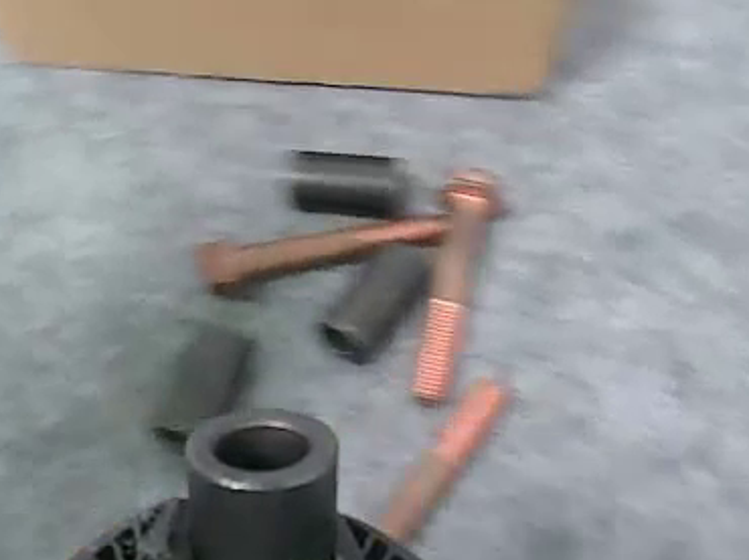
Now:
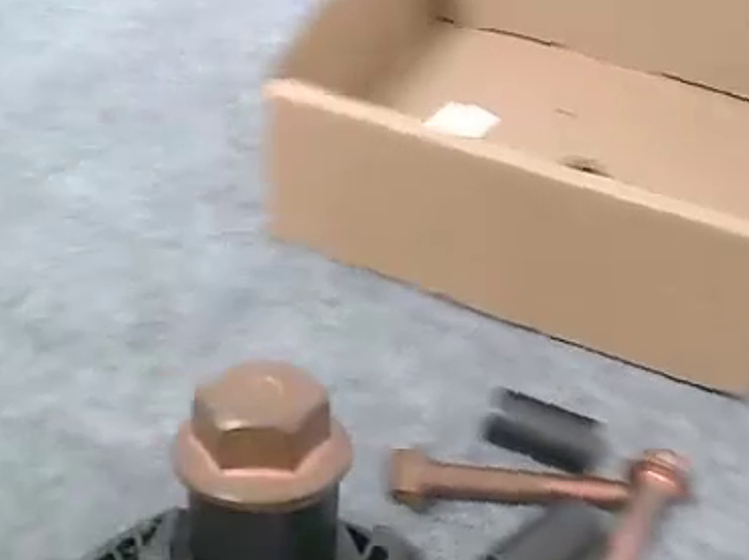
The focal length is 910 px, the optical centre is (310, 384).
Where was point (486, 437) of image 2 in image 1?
[293, 206]
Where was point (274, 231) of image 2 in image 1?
[15, 56]
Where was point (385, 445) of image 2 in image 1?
[193, 243]
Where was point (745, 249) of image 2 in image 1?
out of view
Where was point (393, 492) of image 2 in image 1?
[213, 287]
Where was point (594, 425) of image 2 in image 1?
[396, 163]
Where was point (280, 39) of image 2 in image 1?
out of view
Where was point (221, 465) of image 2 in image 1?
moved
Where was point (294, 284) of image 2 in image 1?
[61, 103]
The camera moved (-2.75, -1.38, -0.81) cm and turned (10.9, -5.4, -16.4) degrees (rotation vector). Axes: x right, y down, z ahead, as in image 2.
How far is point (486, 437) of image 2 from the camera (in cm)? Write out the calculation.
In image 1: (293, 206)
Lens distortion: small
Without the rotation = (293, 206) rotated by (-10.9, 5.4, 16.4) degrees = (403, 393)
Shift in x = 403 - 486 = -83 px
Pixels from centre = 403 - 310 = 93 px
Depth = (focal length · move right - pixels from centre · move ahead) / shift = (910 · (-2.75) - 93 · (-0.81)) / (-83) = (-2502.5 - (-75.33)) / (-83) = -2427.17 / (-83) = 29.2 cm
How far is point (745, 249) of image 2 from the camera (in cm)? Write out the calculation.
In image 1: out of view, so can't triangulate
Depth by eye ≈ 27.2 cm
